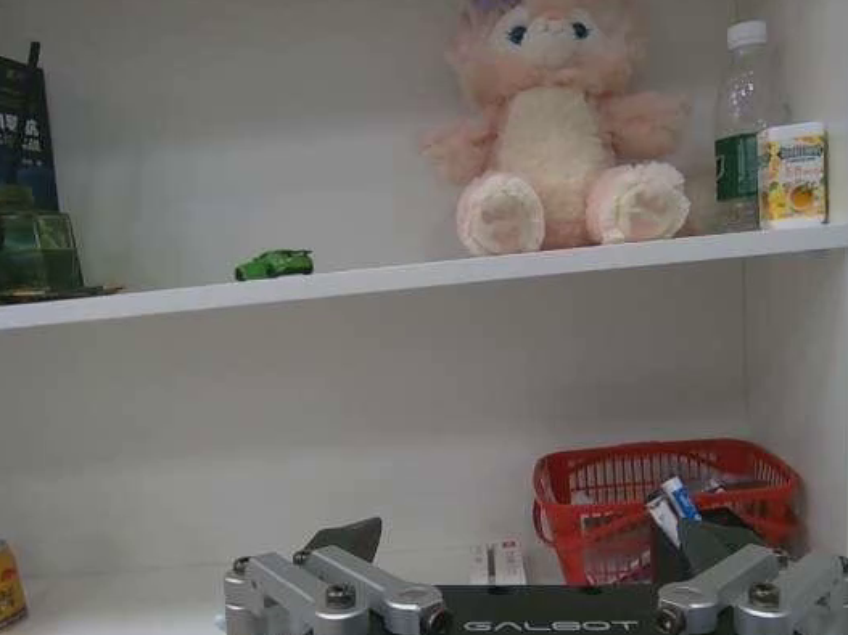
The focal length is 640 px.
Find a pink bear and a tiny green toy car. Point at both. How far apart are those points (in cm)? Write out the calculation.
Pink bear: at (544, 58), depth ≈ 56.3 cm
Tiny green toy car: at (275, 262), depth ≈ 53.1 cm
Offset across the image ≈ 29.7 cm
Depth offset = 56.3 - 53.1 = 3.2 cm
Straight-line distance = √(offset across the image² + depth offset²) = √(29.7² + 3.2²) = 29.9 cm
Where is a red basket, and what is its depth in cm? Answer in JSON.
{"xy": [601, 532], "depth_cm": 58.1}
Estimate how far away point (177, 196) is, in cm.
72.3
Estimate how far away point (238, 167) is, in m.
0.71
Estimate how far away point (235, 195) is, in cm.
72.0
